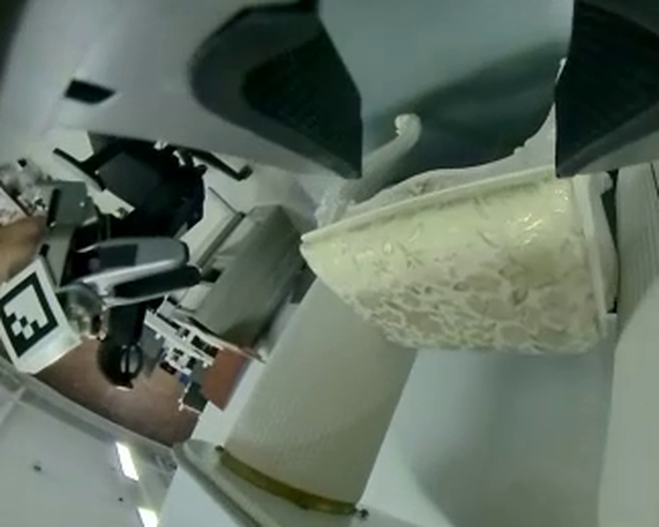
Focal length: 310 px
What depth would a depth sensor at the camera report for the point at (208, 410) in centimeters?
Its depth is about 179.9 cm.
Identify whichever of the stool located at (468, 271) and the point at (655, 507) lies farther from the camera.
The more distant is the stool located at (468, 271).
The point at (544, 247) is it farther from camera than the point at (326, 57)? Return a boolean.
true
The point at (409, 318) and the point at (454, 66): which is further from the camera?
The point at (454, 66) is further.
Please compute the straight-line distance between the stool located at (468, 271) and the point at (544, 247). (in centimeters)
About 8.1 cm apart.
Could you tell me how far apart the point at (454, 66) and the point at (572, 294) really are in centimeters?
Roughly 50.5 cm.
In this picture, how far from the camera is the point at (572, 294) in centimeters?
Approximately 23.3 cm.
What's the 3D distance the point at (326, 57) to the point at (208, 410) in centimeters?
Around 207.5 cm.
